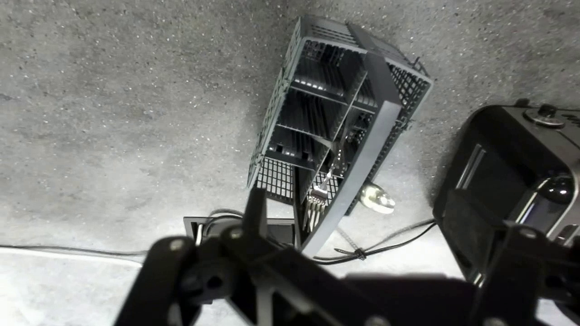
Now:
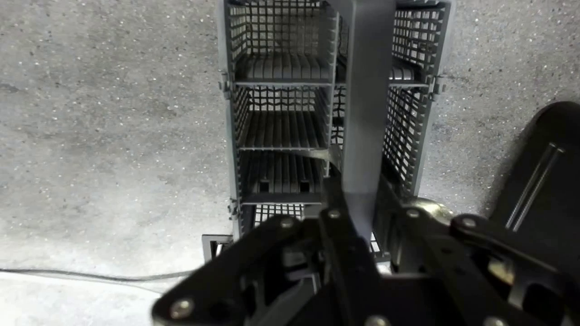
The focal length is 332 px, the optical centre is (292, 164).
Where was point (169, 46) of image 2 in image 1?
[141, 61]
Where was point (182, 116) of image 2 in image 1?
[157, 119]
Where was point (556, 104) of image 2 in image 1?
[487, 107]
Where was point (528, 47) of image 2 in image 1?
[459, 59]
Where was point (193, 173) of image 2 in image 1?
[171, 166]
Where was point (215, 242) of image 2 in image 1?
[195, 223]
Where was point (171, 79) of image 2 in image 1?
[145, 88]
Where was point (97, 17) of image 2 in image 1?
[75, 37]
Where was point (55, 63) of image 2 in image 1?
[42, 75]
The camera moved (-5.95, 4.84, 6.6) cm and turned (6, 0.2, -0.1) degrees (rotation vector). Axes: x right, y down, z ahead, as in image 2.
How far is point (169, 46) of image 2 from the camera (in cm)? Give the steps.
Same point in image 1: (141, 61)
Lens distortion: small
With the camera's turn undone = (141, 61) rotated by (-6, -0.2, 0.1) degrees = (144, 98)
Shift in y = 98 - 46 = 52 px
Pixels from centre = 98 - 164 = -66 px
Depth = (focal length * move down - pixels from centre * move ahead) / shift = (332 * 4.84 - (-66) * 6.6) / 52 = (1606.88 - (-435.6)) / 52 = 2042.48 / 52 = 39.3 cm
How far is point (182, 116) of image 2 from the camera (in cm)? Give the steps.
Same point in image 1: (157, 119)
Lens distortion: small
With the camera's turn undone = (157, 119) rotated by (-6, -0.2, 0.1) degrees = (157, 154)
Shift in y = 154 - 116 = 38 px
Pixels from centre = 154 - 164 = -10 px
Depth = (focal length * move down - pixels from centre * move ahead) / shift = (332 * 4.84 - (-10) * 6.6) / 38 = (1606.88 - (-66)) / 38 = 1672.88 / 38 = 44.0 cm
